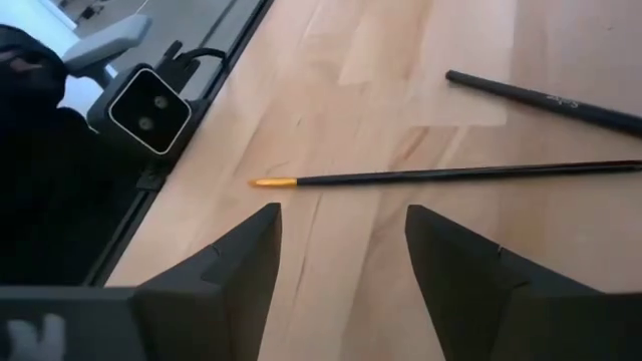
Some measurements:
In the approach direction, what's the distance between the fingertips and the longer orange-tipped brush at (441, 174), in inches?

approx. 1.3 in

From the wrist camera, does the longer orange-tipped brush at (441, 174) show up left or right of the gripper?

right

